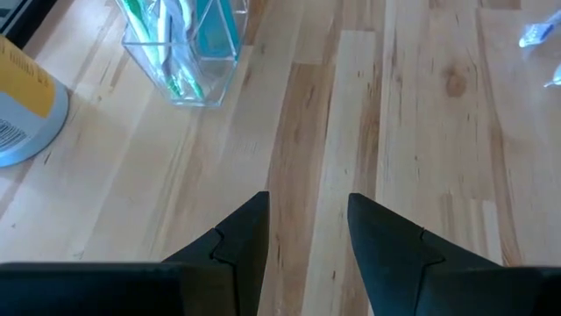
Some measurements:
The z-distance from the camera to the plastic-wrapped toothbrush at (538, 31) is 0.25 metres.
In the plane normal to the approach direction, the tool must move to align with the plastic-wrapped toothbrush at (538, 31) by 0.22 metres to the right and 0.08 metres up.
